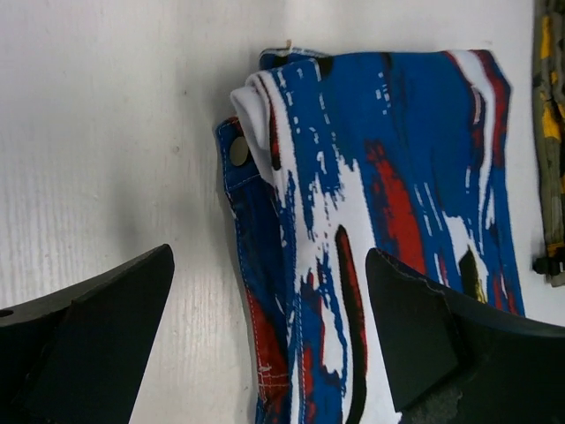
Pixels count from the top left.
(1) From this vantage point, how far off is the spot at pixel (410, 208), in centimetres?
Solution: 22.4 centimetres from the camera.
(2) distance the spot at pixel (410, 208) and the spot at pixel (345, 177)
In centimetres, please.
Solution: Straight line: 5.5 centimetres.
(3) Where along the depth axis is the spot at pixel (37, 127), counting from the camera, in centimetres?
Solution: Its depth is about 18.3 centimetres.
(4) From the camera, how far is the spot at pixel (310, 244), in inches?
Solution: The depth is 7.6 inches.
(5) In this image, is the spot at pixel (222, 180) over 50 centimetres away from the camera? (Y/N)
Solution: N
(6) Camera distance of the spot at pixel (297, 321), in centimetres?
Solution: The camera is 19.8 centimetres from the spot at pixel (297, 321).
